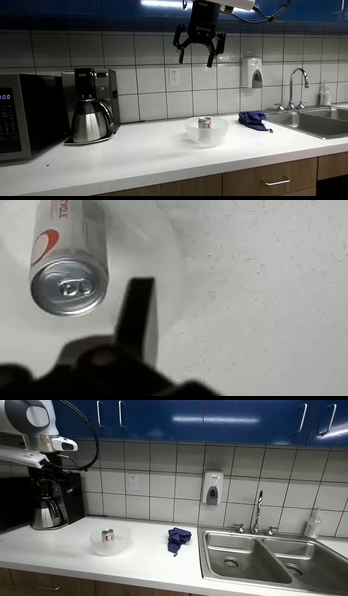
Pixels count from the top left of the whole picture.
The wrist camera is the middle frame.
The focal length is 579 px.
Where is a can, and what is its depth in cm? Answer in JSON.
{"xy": [71, 244], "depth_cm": 41.2}
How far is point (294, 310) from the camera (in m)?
0.614
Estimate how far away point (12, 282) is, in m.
0.518
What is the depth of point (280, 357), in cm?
65.2
